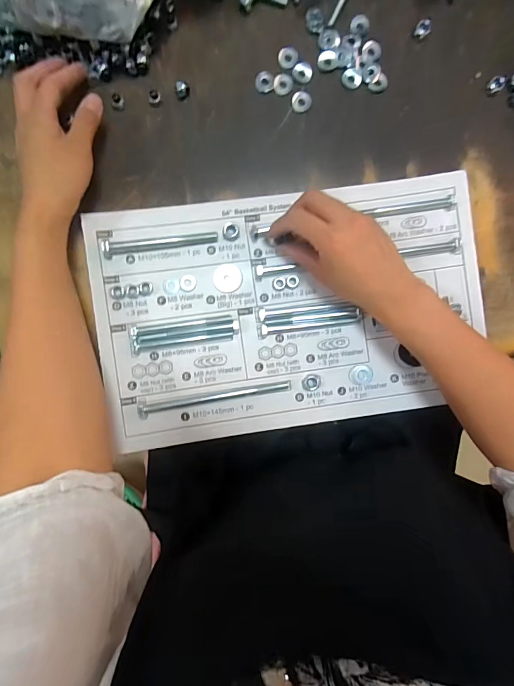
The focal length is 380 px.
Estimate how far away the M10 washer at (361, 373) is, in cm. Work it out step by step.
Edges: (348, 375), (373, 375)
Physical size: about 2.6 cm
Size in pixels = 373 - 348 = 25 px
Distance from the camera = focal length * physical size / size in pixels = 380 * 2.6 / 25 = 39.5 cm
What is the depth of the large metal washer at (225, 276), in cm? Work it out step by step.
Edges: (212, 278), (242, 278)
Physical size: about 3.1 cm
Size in pixels = 242 - 212 = 30 px
Distance from the camera = focal length * physical size / size in pixels = 380 * 3.1 / 30 = 39.3 cm
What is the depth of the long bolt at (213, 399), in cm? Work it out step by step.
Edges: (138, 410), (290, 384)
Physical size: about 15.6 cm
Size in pixels = sqrt((290 - 138)^2 + (410 - 384)^2) = 154 px
Distance from the camera = focal length * physical size / size in pixels = 380 * 15.6 / 154 = 38.5 cm
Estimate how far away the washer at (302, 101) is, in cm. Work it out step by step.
Edges: (301, 90), (301, 113)
Physical size: about 2.4 cm
Size in pixels = 113 - 90 = 23 px
Distance from the camera = focal length * physical size / size in pixels = 380 * 2.4 / 23 = 39.7 cm
